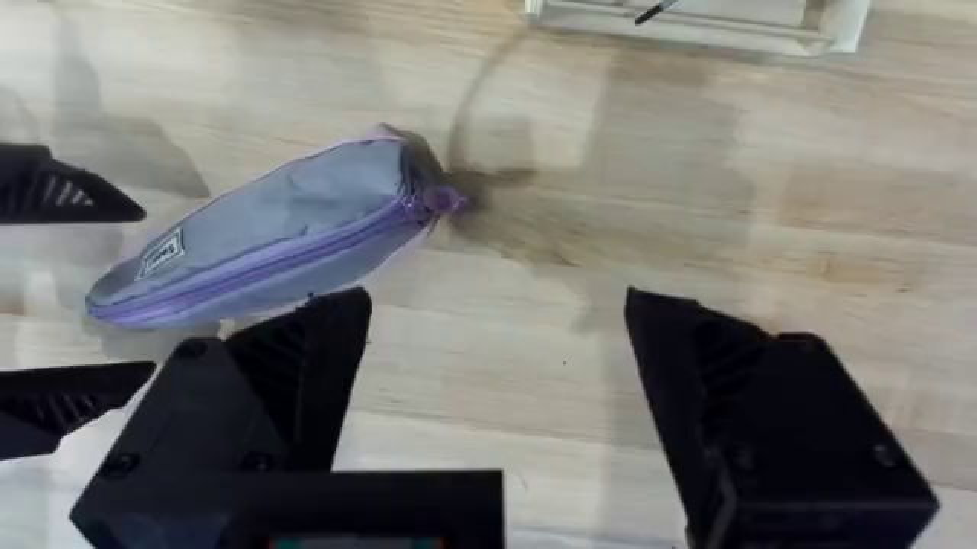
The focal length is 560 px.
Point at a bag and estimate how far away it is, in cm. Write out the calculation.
Location: (283, 243)
Endpoints: (118, 324), (436, 165)
Size in pixels = √((436 − 118)² + (324 − 165)²) = 356 px
Physical size ≈ 22.0 cm
Depth = focal length × physical size / size in pixels = 560 × 22.0 / 356 = 34.6 cm
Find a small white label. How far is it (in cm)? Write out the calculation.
Location: (168, 250)
Endpoints: (139, 272), (182, 240)
Size in pixels = √((182 − 139)² + (272 − 240)²) = 54 px
Physical size ≈ 3.4 cm
Depth = focal length × physical size / size in pixels = 560 × 3.4 / 54 = 35.3 cm
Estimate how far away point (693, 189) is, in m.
0.371
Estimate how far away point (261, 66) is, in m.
0.369
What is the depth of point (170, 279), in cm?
32.9
